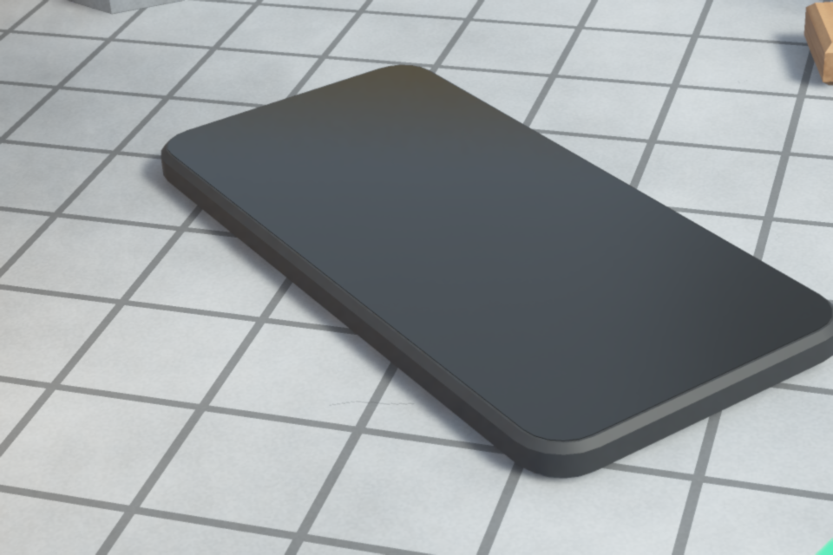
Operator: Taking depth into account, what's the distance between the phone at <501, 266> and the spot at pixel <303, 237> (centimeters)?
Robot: 4.5 centimetres
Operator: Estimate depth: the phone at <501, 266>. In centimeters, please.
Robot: 36.7 centimetres
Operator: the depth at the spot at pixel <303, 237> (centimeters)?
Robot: 38.2 centimetres
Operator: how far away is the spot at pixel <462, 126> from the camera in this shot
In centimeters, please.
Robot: 42.4 centimetres
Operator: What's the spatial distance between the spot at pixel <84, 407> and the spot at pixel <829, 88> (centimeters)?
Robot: 21.4 centimetres
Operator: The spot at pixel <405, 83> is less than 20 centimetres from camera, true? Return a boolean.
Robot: False
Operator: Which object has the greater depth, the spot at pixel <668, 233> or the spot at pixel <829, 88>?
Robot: The spot at pixel <829, 88>
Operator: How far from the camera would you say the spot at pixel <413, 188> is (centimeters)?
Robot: 39.8 centimetres
